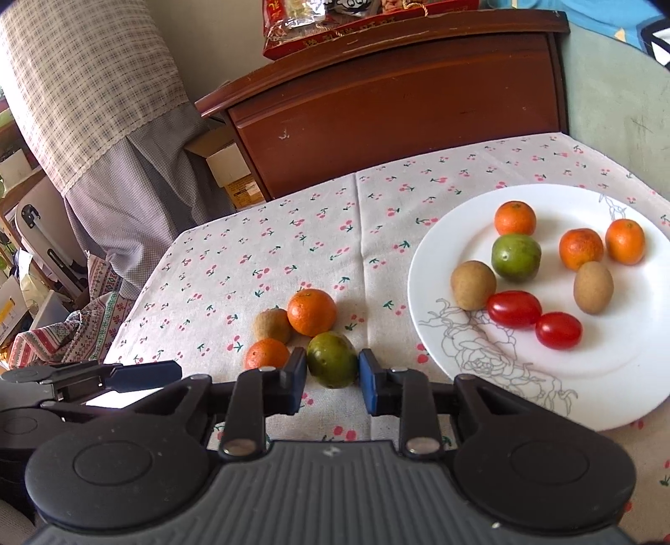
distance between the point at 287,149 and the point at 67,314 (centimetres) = 60.5
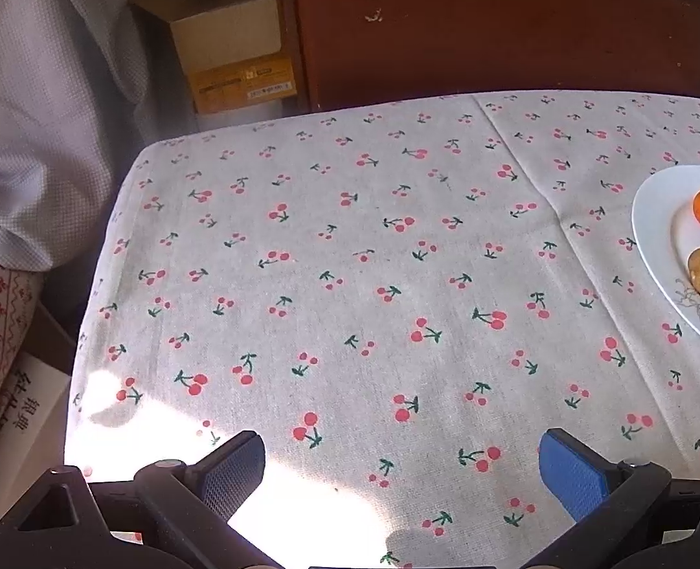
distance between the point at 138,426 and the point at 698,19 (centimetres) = 57.1
